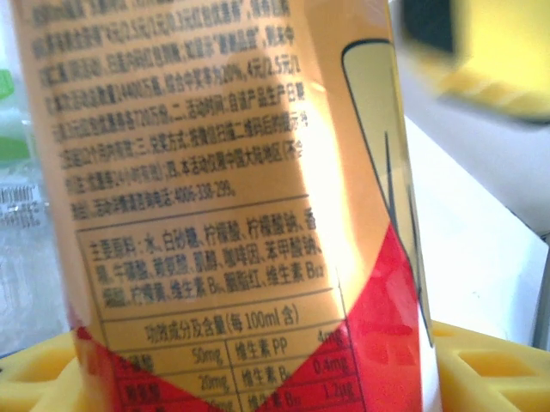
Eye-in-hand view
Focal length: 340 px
Is the spot at pixel [477, 295] in front of the orange bottle label at [215, 215], as seen from the camera?
no
What's the as-the-crow-flies distance from the spot at pixel [477, 295] to the orange bottle label at [215, 215]? Answer in a sentence.
It comes to 16.5 inches.
Guess how far the spot at pixel [517, 45] is from the lens. Tell me briefly.
Looks like 3.8 inches.
From the camera's point of view, is the spot at pixel [11, 148] or the spot at pixel [493, 281] farther away? Tell me briefly.
The spot at pixel [493, 281], by depth.
Distance from camera to the spot at pixel [446, 167]: does it exceed 30 inches?
no
Need to know the nearer one: the spot at pixel [531, 303] or the spot at pixel [354, 340]. Answer in a sentence.
The spot at pixel [354, 340] is the nearer one.
